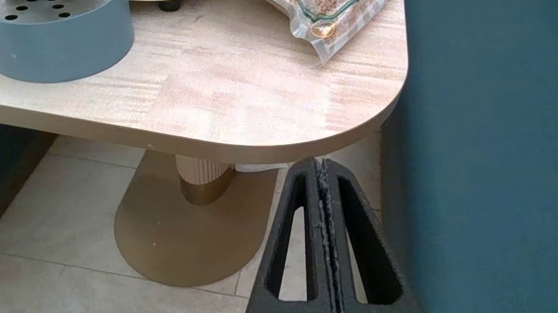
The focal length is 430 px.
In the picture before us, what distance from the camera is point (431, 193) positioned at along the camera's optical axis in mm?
664

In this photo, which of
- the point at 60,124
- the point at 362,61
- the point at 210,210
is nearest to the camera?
the point at 60,124

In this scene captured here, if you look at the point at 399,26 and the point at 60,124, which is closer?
the point at 60,124

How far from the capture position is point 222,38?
1.277 ft

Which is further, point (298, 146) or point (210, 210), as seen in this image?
point (210, 210)

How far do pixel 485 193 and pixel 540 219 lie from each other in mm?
86

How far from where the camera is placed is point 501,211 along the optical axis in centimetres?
64.5

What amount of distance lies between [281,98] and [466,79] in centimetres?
65.6

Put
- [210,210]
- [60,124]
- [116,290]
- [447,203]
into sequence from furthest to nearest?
[210,210], [116,290], [447,203], [60,124]

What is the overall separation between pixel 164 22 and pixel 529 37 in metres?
0.904

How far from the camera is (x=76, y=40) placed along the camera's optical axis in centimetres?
31.7

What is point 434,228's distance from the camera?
61.9cm

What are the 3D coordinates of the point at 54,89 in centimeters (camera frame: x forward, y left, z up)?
(32.6, 16.9, 5.0)

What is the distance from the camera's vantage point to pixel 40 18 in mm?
306

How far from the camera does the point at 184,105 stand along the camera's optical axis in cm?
32.5

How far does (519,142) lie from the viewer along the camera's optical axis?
2.469 ft

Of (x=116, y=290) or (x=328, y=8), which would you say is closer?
(x=328, y=8)

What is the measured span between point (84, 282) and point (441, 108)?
832 mm

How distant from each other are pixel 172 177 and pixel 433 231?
0.797m

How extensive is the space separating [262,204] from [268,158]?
0.885 meters

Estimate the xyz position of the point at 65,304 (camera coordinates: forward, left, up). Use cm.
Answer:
(89.8, 46.2, -31.9)

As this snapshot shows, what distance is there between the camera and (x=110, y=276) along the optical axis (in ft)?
3.112

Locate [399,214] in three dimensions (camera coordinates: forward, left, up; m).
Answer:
(0.719, -0.203, -0.099)
